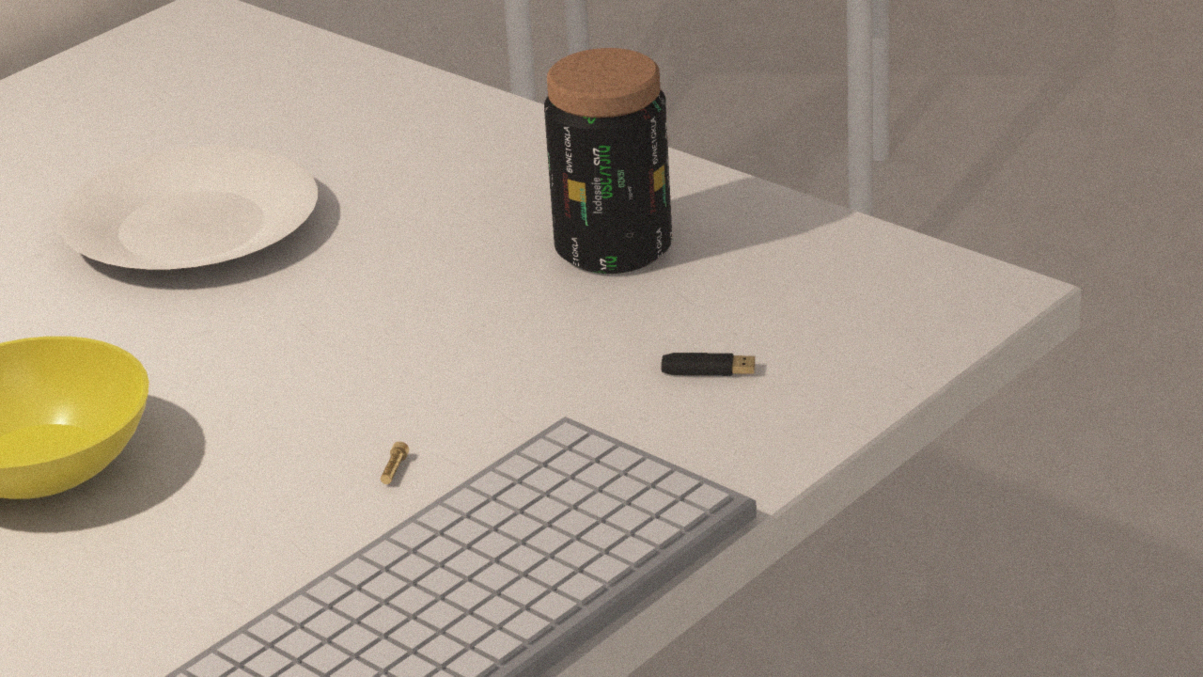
closer: the point at [283, 653] or the plug near [707, 364]:
The point at [283, 653].
nearer item, the point at [550, 610] vs the point at [541, 122]:
The point at [550, 610].
distance camera to the jar near [608, 160]:
5 ft.
range to the bolt near [395, 461]:
5 ft.
further back: the point at [577, 518] or the point at [802, 10]:
The point at [802, 10].
depth at the point at [545, 216]:
5 ft.
the point at [508, 364] depth from viewpoint:
5 ft.
estimated 3D distance, the point at [802, 10] to the jar near [608, 160]:
8 ft.
